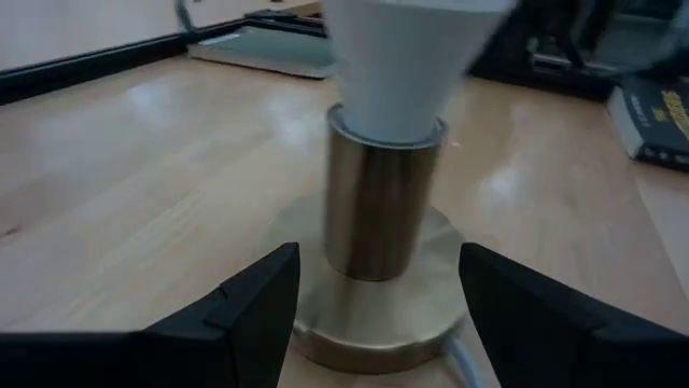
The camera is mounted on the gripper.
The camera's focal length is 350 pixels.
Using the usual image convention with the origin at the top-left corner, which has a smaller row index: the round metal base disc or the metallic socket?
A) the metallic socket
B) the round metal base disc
A
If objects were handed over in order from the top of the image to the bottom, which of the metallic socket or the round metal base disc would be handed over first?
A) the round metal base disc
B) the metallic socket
B
